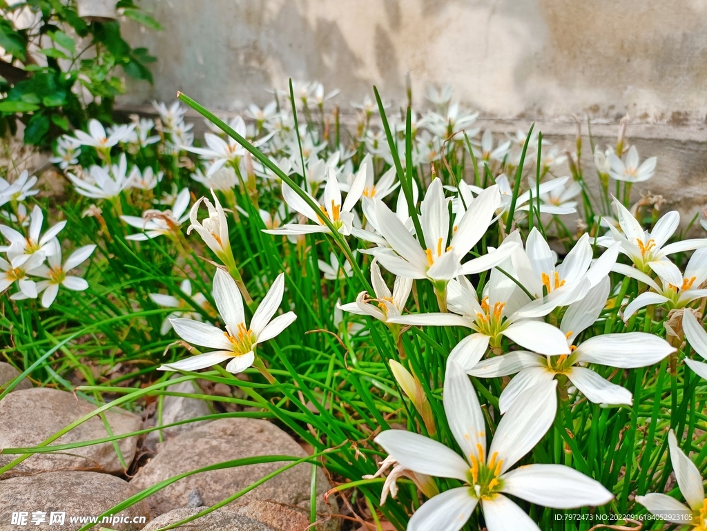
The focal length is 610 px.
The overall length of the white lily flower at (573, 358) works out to 7 centimetres.
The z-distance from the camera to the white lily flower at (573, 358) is 22 centimetres.
